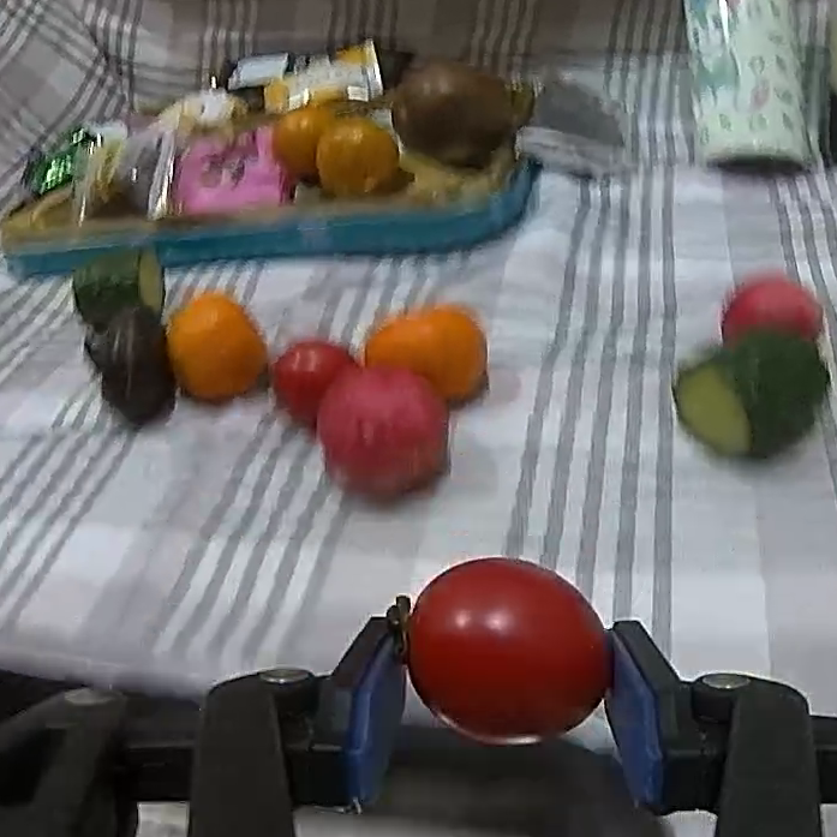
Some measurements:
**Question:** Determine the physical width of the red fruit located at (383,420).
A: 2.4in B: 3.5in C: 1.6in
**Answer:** C: 1.6in

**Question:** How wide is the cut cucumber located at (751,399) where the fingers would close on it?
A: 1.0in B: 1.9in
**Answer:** B: 1.9in

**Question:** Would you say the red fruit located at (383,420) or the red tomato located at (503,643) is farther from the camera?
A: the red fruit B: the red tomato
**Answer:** A: the red fruit

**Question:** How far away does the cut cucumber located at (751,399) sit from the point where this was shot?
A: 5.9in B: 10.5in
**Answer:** B: 10.5in

